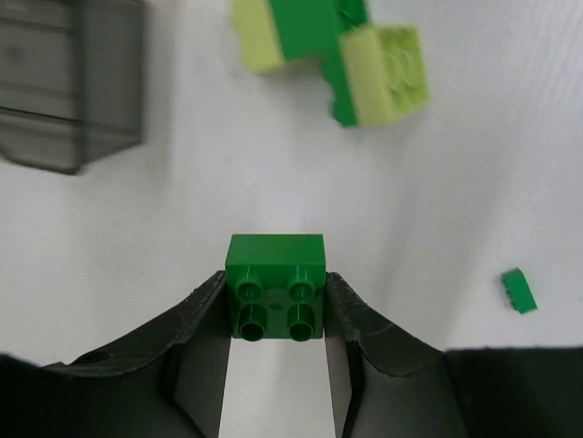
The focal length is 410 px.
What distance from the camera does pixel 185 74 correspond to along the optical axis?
0.693ft

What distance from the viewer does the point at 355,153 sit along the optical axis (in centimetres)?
21.2

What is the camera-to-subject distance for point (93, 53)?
15.9 cm

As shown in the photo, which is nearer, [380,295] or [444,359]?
[444,359]

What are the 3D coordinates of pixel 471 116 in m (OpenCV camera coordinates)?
(0.088, -0.050, 0.199)

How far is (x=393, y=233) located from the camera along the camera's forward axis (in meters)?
0.22

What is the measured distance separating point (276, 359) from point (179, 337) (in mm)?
185

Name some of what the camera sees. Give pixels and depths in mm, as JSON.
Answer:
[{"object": "grey box", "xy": [50, 80], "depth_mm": 221}, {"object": "dark green brick", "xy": [274, 263], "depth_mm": 123}]

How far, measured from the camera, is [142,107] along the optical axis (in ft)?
0.71

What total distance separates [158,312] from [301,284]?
0.547 ft

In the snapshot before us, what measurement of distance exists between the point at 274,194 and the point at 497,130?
11.7 cm

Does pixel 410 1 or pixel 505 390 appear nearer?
pixel 505 390

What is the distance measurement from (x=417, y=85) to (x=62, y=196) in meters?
0.21

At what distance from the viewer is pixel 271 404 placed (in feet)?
0.88

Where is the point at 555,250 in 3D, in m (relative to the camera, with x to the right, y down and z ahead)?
(0.140, 0.017, 0.213)

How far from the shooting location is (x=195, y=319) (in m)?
0.10

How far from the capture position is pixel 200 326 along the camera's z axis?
0.319ft

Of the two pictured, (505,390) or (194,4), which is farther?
(194,4)
